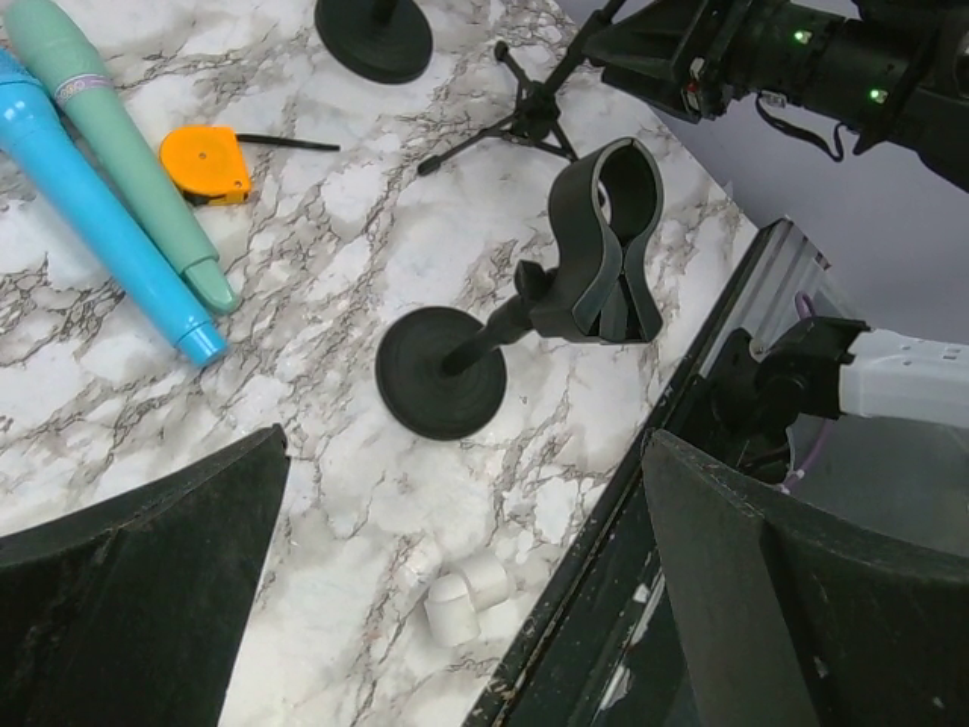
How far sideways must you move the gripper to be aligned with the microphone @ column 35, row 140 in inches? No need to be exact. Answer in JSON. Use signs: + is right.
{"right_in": -11}
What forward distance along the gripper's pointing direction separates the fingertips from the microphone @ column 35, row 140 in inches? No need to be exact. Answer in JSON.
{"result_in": 10}
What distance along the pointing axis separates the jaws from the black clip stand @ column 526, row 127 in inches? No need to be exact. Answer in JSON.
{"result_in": 17}
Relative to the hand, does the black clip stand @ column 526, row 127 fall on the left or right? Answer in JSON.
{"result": "right"}
